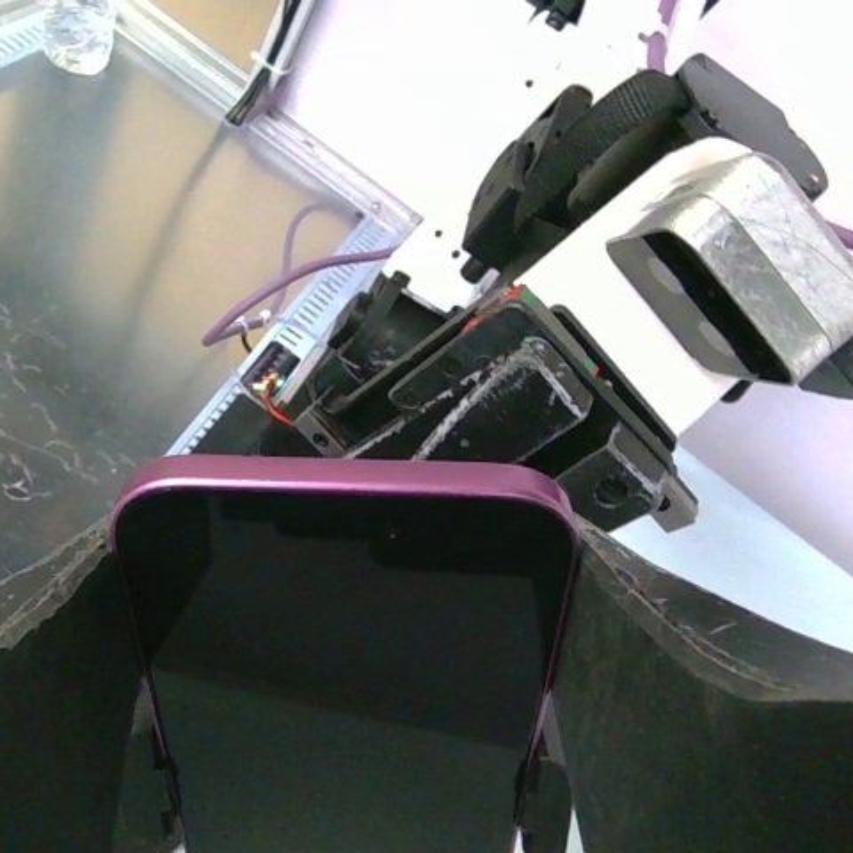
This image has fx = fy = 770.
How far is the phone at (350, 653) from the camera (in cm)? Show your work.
Real size ≈ 6.8 cm
Endpoints: (141, 653), (555, 653)
Size in pixels = 555 - 141 = 414 px
Distance from the camera = focal length · real size / size in pixels = 770 · 6.8 / 414 = 12.6 cm
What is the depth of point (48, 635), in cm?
9.3
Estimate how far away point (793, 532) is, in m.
0.868
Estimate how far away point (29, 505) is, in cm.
48.3
